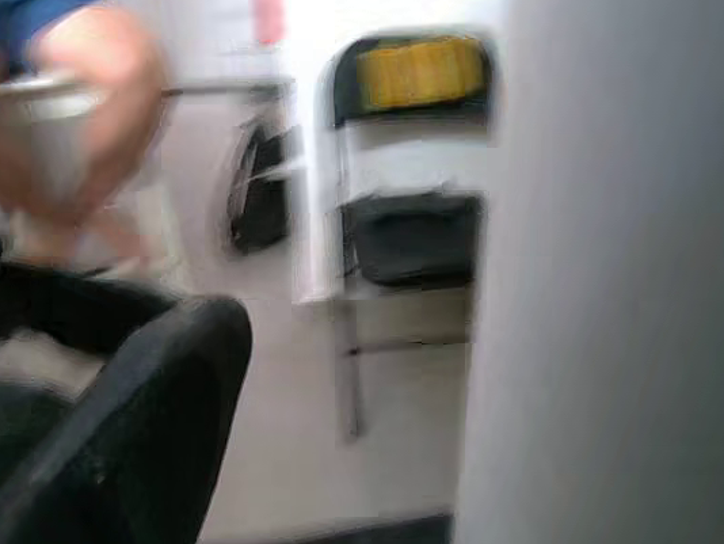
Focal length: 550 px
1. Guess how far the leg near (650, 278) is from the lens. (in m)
roughly 0.079 metres
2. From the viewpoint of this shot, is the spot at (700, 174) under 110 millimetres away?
yes
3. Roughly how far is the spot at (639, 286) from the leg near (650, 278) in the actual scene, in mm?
roughly 2 millimetres
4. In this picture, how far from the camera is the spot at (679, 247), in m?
roughly 0.076 metres
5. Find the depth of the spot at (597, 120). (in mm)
roughly 81 millimetres
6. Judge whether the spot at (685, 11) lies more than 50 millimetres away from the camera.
yes
